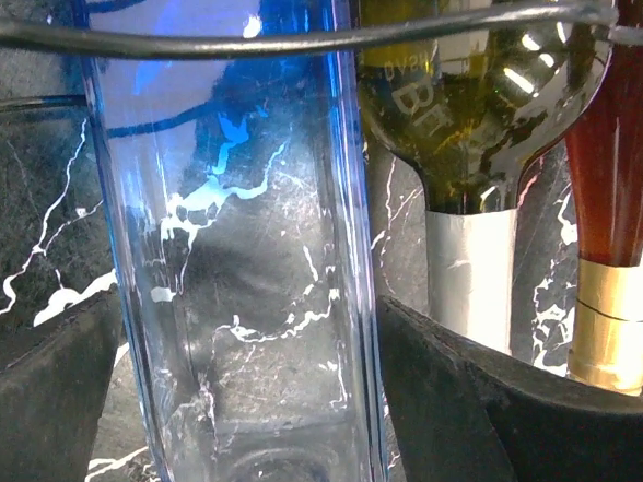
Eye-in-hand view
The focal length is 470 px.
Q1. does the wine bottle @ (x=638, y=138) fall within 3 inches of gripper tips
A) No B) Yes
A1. A

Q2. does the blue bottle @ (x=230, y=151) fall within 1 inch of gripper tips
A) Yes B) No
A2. B

